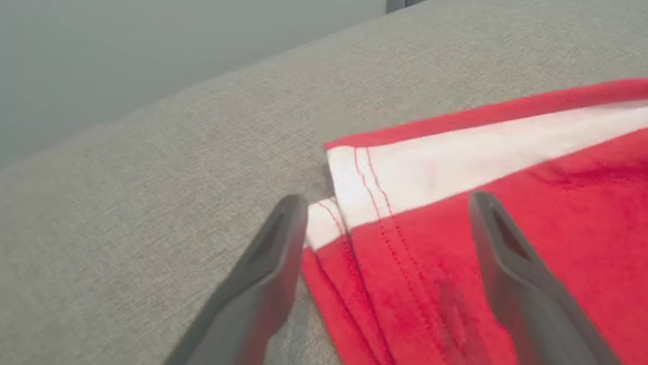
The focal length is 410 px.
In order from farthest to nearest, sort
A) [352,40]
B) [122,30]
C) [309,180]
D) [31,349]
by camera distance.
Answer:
[122,30], [352,40], [309,180], [31,349]

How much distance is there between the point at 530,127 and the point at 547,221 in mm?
52

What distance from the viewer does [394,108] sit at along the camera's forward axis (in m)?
0.21

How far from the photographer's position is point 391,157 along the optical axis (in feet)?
0.55

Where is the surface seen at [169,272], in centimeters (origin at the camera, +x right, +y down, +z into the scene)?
(-5.1, 3.0, 14.8)

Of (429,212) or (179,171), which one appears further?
(179,171)

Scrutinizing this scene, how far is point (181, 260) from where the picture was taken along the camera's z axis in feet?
0.50

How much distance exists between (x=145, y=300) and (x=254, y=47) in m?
0.50

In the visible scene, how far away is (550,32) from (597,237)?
20.1 cm

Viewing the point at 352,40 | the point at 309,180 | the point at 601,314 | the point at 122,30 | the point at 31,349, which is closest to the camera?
the point at 601,314

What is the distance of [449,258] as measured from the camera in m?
0.13

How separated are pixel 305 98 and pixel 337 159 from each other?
68mm

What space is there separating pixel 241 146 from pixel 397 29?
156mm

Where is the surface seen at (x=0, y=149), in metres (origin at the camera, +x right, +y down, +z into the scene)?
(-0.324, -0.034, 0.463)

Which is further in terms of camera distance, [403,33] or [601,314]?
[403,33]

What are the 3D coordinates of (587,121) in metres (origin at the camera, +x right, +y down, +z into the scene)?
(0.114, -0.027, 0.162)

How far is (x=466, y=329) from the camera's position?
113mm

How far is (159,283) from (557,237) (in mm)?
134

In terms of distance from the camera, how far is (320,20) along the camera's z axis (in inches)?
24.95

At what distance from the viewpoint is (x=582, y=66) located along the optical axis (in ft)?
0.76

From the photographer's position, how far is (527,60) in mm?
240

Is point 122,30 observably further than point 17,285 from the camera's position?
Yes

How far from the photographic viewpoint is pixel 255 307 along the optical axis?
0.247 ft
